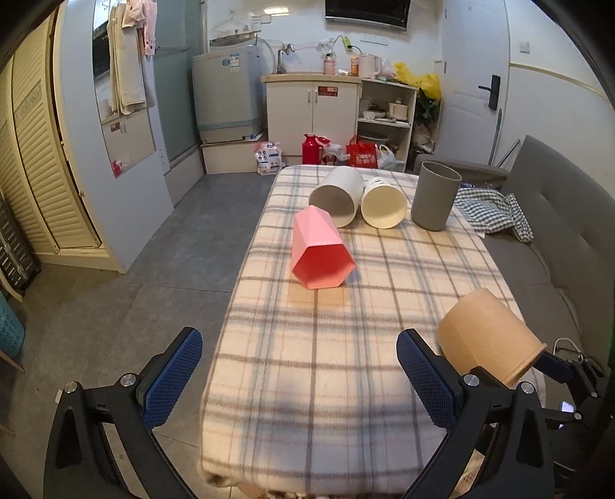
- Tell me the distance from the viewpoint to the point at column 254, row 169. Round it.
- Maybe 182 centimeters.
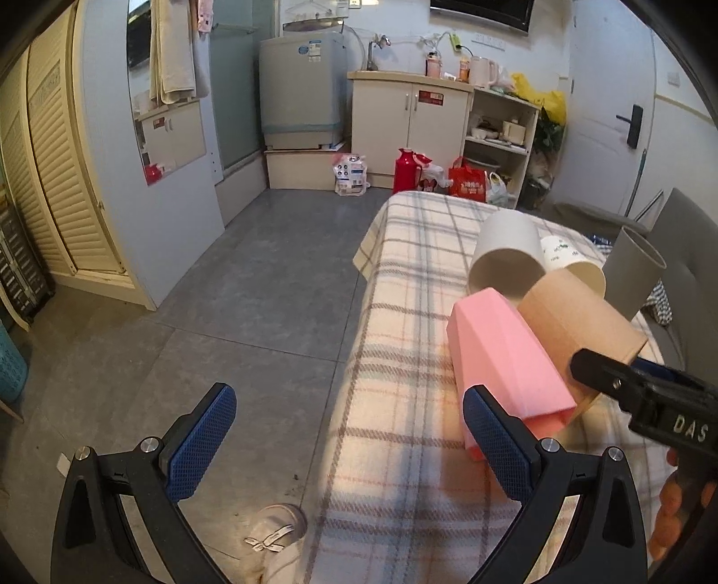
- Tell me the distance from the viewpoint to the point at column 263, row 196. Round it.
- Maybe 165 centimeters.
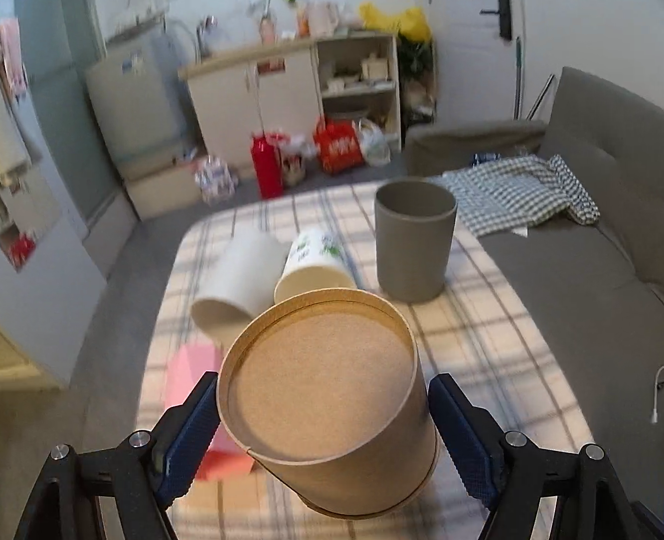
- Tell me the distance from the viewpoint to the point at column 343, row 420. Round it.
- Maybe 9 centimeters.
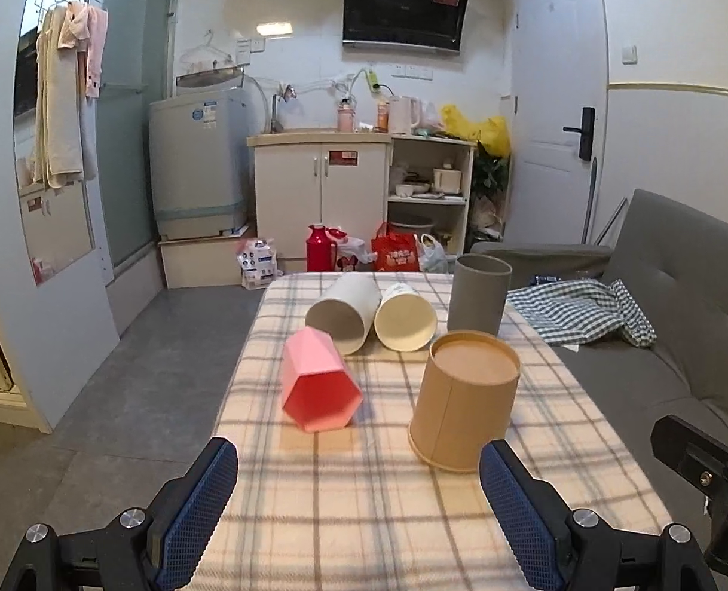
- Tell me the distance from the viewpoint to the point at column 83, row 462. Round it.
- Maybe 75 centimeters.
